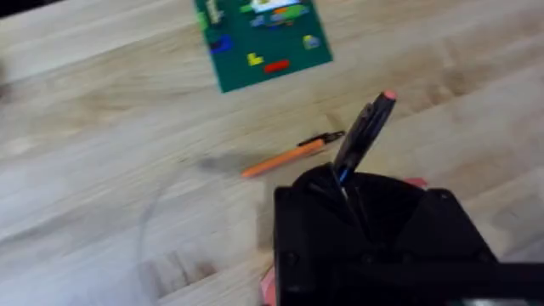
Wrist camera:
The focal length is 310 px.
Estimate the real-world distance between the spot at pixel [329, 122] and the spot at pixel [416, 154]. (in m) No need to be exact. Approximately 0.13 m.
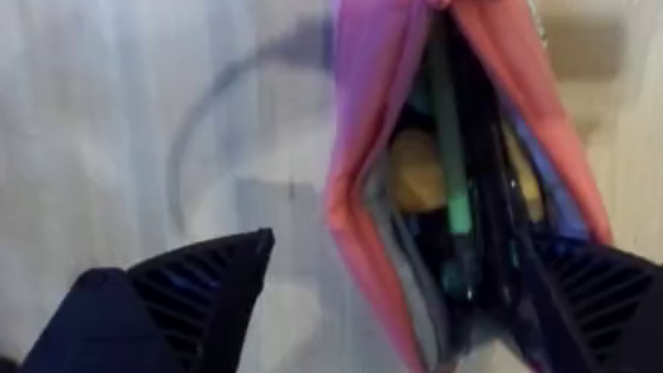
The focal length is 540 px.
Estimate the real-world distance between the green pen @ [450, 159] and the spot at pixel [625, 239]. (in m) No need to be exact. Approximately 0.12 m.
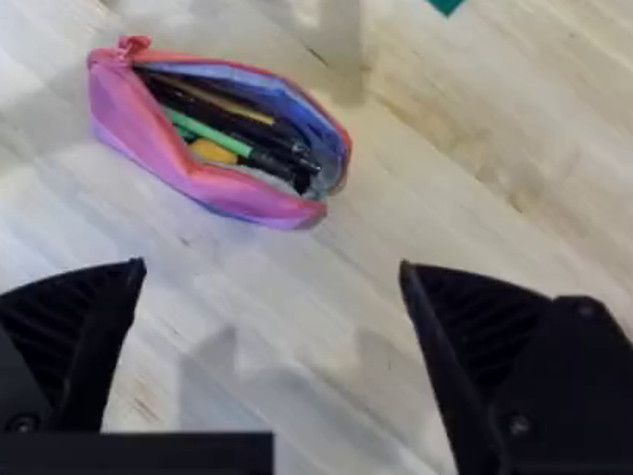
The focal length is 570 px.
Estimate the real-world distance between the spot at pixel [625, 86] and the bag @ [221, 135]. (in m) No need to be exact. Approximately 0.39 m.
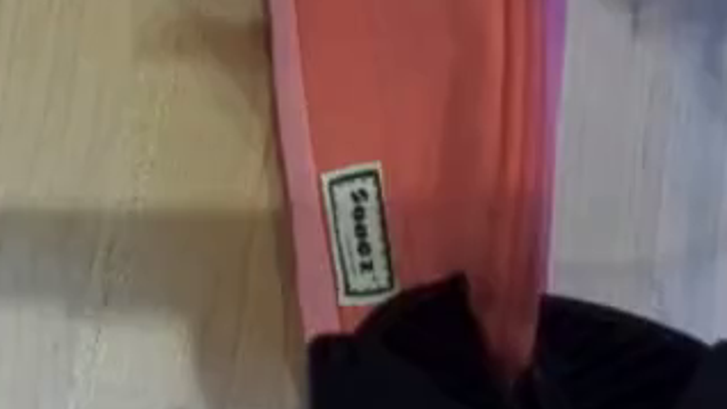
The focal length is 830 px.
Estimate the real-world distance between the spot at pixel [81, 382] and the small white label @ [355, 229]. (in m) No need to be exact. Approximately 0.10 m.
